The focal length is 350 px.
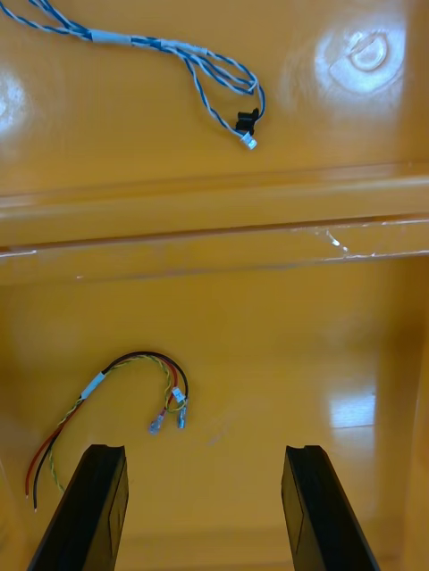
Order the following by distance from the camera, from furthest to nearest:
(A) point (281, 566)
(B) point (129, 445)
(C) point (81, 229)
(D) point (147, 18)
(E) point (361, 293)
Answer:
(A) point (281, 566) → (B) point (129, 445) → (E) point (361, 293) → (D) point (147, 18) → (C) point (81, 229)

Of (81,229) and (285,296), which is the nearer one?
(81,229)

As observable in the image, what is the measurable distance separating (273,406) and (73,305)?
14.9cm

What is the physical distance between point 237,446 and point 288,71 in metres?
0.239

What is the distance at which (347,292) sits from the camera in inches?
8.59

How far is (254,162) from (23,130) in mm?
126

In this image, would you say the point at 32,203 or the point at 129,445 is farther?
the point at 129,445

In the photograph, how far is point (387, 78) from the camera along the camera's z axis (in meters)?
0.183

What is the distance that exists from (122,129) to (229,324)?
12.9 cm

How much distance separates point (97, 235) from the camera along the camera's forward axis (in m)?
0.142

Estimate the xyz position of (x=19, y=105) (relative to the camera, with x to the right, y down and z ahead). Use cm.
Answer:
(-10.0, -9.5, 18.5)

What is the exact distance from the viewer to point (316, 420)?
24.6 cm

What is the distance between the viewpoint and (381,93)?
18.5cm

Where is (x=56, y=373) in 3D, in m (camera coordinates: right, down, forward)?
(-0.100, 0.059, 0.234)

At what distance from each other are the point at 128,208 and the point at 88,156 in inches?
2.96

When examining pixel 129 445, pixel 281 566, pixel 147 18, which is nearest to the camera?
pixel 147 18

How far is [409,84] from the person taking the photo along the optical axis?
0.603 feet

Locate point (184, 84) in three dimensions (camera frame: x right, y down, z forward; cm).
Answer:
(-1.2, -10.5, 18.2)

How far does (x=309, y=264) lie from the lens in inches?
5.83

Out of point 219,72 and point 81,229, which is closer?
point 81,229

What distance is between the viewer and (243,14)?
0.569 feet

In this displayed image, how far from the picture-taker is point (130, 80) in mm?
182

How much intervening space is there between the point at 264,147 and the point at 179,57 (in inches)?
2.47
